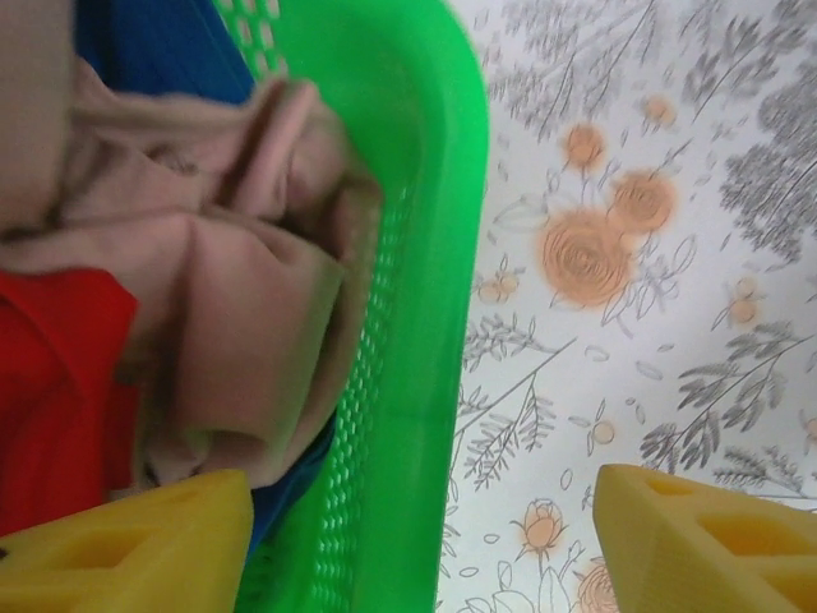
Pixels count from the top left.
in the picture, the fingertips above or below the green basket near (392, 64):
below
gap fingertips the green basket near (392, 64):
11.5 cm
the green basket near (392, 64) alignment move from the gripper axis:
0.8 cm to the left; 7.2 cm up
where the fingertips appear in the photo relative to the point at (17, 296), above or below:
below
